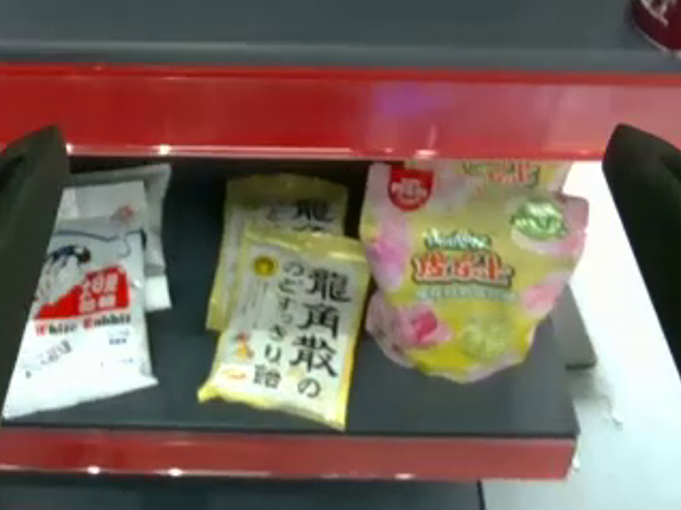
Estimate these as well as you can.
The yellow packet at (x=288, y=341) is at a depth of 0.64 m.
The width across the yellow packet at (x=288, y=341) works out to 0.12 m.
